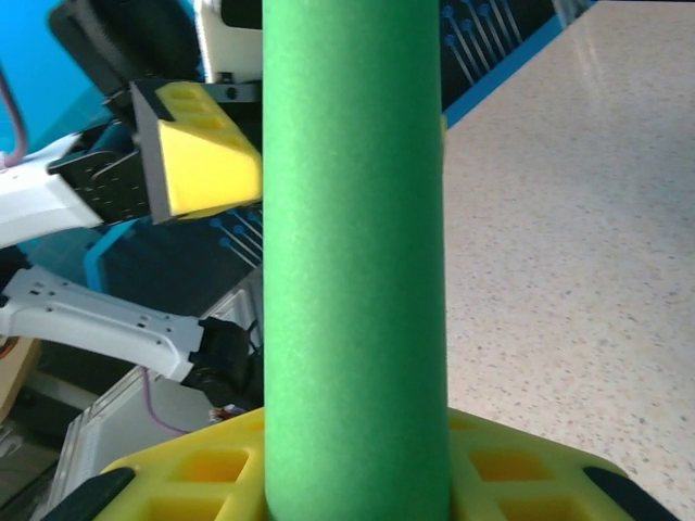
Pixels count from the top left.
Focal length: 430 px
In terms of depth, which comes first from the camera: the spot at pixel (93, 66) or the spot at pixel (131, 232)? The spot at pixel (93, 66).
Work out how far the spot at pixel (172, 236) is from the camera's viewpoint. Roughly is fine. Approx. 76 centimeters.
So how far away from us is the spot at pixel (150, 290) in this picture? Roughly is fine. Approx. 80 centimeters.
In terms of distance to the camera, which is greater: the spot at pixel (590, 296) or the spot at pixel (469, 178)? The spot at pixel (469, 178).
